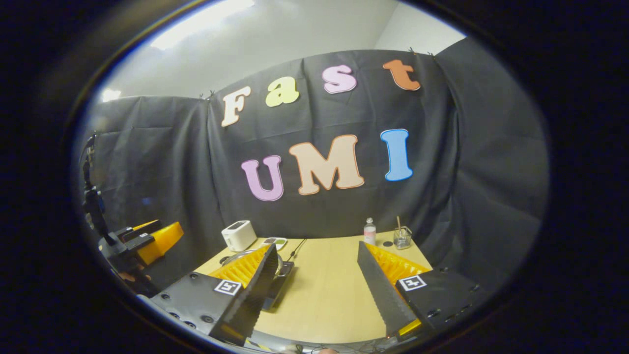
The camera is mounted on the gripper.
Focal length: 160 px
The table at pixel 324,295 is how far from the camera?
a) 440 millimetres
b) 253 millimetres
a

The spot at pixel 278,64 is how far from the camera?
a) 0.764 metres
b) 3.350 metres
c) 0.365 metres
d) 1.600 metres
a

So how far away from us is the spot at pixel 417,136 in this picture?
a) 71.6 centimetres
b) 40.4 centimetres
a

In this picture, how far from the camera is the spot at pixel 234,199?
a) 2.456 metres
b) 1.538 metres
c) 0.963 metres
c

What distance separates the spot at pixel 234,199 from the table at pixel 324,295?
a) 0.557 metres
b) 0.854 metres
b

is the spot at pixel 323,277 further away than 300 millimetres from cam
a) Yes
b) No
a

